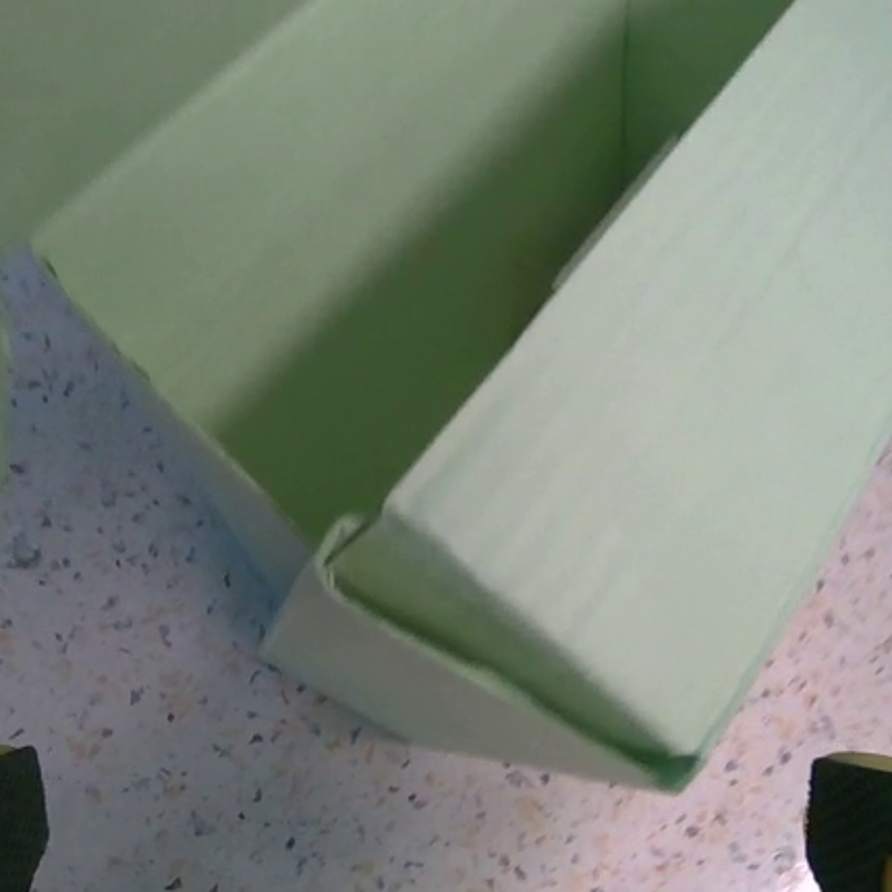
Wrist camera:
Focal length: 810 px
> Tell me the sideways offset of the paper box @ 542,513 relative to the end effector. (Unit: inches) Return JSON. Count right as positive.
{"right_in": 0.5}
